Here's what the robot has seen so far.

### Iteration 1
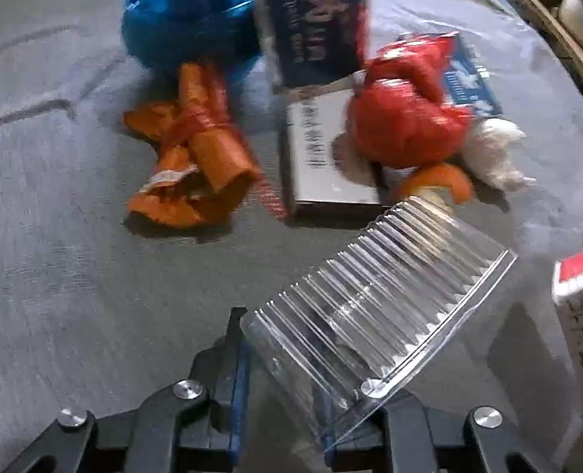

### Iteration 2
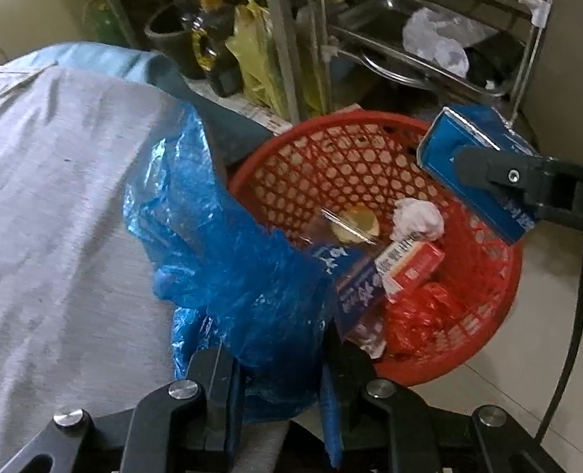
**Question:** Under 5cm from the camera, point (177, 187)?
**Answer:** nope

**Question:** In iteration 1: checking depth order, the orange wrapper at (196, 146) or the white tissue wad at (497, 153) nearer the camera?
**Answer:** Of the two, the orange wrapper at (196, 146) and the white tissue wad at (497, 153), the one nearest the camera is the orange wrapper.

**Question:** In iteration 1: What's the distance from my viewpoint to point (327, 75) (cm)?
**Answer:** The camera sees point (327, 75) at a depth of 17.7cm.

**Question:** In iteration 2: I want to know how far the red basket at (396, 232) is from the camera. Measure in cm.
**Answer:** The range from the camera to the red basket at (396, 232) is 35.4cm.

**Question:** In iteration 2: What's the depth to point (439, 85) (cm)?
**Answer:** Relative to the camera, point (439, 85) sits at a depth of 47.8cm.

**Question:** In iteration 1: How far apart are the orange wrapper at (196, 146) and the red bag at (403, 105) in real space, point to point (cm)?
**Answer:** The 3D distance between the orange wrapper at (196, 146) and the red bag at (403, 105) comes to 8.7cm.

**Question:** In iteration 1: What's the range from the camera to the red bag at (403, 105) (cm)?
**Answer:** As far as I can tell, the red bag at (403, 105) is 14.4cm from the camera.

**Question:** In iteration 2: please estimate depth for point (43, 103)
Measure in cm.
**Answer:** Looking through the camera, point (43, 103) is about 34.2cm away.

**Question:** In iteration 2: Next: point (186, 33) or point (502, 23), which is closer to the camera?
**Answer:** Between point (502, 23) and point (186, 33), the nearer to the camera turns out to be point (502, 23).

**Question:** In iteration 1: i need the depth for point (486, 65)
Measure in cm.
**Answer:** As far as I can tell, point (486, 65) is 29.7cm from the camera.

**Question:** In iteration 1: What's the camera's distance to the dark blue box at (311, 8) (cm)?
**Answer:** The dark blue box at (311, 8) has a depth from the camera of 13.5cm.

